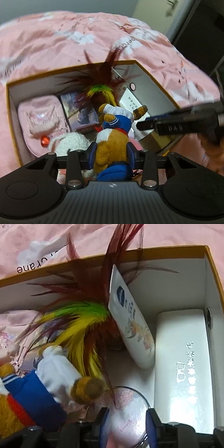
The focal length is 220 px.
Can you tell how far the white tube near 132,327 is from the camera?

Approx. 20.0 cm

What is the depth value of the box near 222,301?

Approx. 14.2 cm

What's the camera depth reading for the white case near 186,368?

Approx. 20.5 cm

Point 15,389: more than 32 cm from the lens or not? True or false?

False

